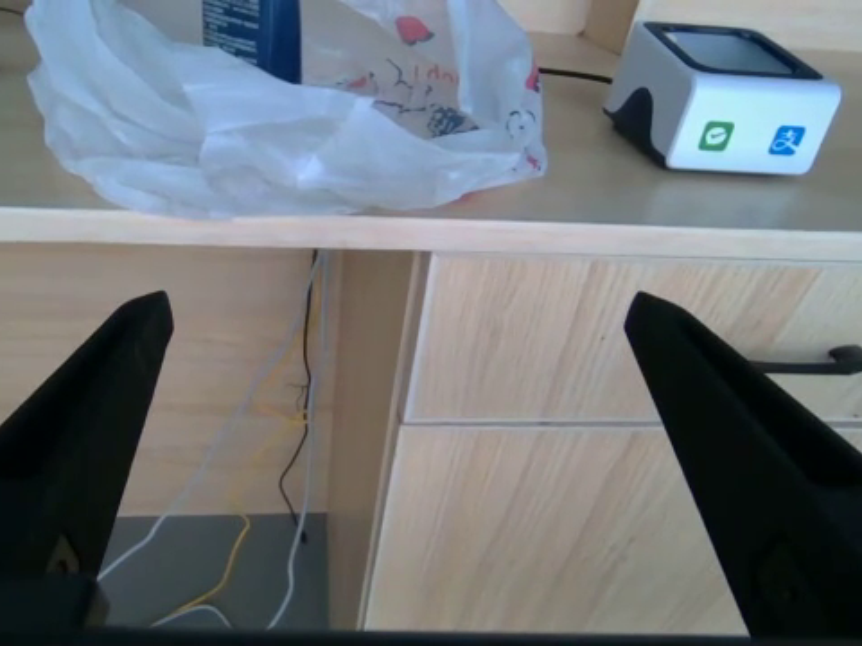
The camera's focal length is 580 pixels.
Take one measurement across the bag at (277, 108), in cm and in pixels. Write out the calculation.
True span ~ 28.6 cm
Edge pixels: (38, 108), (541, 108)
Apparent span = 541 - 38 = 503 px
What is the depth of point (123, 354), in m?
0.103
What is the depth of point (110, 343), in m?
0.105
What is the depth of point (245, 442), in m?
1.039
